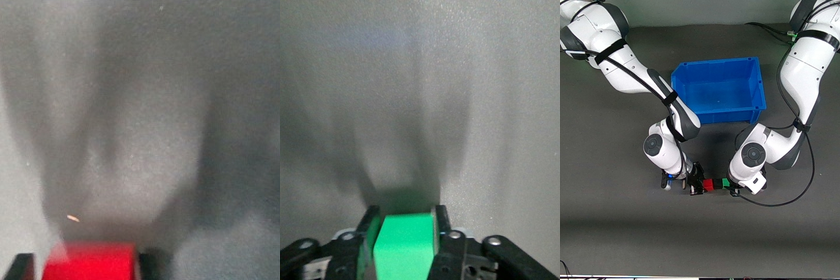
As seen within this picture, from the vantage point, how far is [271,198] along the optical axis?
138 millimetres

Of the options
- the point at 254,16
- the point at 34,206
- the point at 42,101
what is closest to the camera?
the point at 254,16

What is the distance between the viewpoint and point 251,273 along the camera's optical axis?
0.511 ft

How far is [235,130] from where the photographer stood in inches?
4.99

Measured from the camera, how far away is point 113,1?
112 millimetres

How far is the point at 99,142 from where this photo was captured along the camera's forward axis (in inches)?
5.37

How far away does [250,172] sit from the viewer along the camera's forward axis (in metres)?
0.133

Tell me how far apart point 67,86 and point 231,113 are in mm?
52

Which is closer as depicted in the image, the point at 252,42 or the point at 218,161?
the point at 252,42

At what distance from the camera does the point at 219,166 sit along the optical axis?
0.440 ft

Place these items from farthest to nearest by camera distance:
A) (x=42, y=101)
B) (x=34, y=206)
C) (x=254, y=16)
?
1. (x=34, y=206)
2. (x=42, y=101)
3. (x=254, y=16)

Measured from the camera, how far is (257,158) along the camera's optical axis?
0.131m

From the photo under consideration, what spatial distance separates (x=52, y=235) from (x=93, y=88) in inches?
2.77

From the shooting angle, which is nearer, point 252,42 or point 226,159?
point 252,42

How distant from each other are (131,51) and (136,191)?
0.052m

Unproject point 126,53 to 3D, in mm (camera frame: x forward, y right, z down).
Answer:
(119, -4, -26)

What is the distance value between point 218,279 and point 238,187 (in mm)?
45

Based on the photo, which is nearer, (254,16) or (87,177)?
(254,16)

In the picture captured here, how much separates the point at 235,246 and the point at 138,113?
6.3 cm

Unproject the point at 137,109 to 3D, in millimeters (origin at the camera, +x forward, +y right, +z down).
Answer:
(128, -1, -10)

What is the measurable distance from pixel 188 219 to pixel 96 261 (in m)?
0.037

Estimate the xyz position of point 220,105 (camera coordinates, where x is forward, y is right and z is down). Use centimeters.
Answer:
(12.3, 2.4, -1.1)

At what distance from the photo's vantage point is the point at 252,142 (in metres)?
0.128
